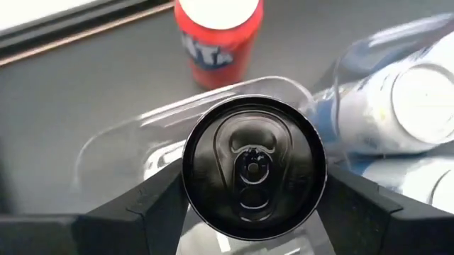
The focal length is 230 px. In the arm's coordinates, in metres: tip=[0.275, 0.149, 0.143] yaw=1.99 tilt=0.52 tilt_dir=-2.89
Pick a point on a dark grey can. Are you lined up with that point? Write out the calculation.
Dark grey can: pixel (255, 163)
Where the gripper would land: (250, 169)
Error right in the image: about -0.002 m
Error up in the image: about 0.003 m
Image right, in the arm's axes = (cos(yaw), sin(yaw)) = (cos(1.99), sin(1.99)) = (-0.407, 0.913)
Image up, in the arm's axes = (-sin(yaw), cos(yaw)) = (-0.913, -0.407)
Move = error right * image right + error up * image up = -0.002 * (-0.407, 0.913) + 0.003 * (-0.913, -0.407) = (-0.002, -0.003) m
Target = tip + move = (0.275, 0.149) + (-0.002, -0.003) = (0.273, 0.146) m
Distance to move = sqrt((-0.002)^2 + (-0.003)^2) = 0.004 m
Lined up (within 0.02 m)? 0.004 < 0.02, so yes
